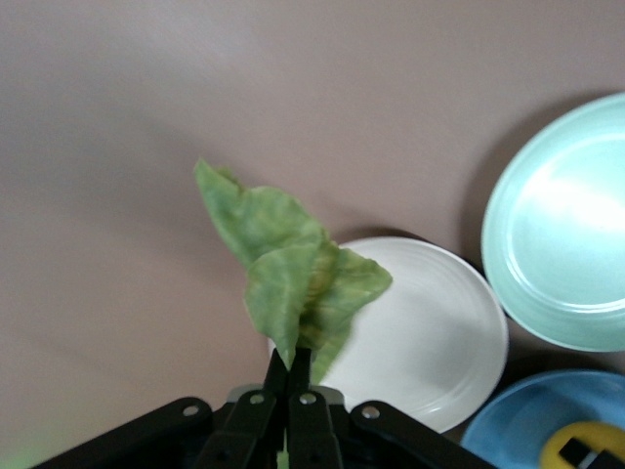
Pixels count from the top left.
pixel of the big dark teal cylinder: can't see any big dark teal cylinder
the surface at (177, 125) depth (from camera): 313mm
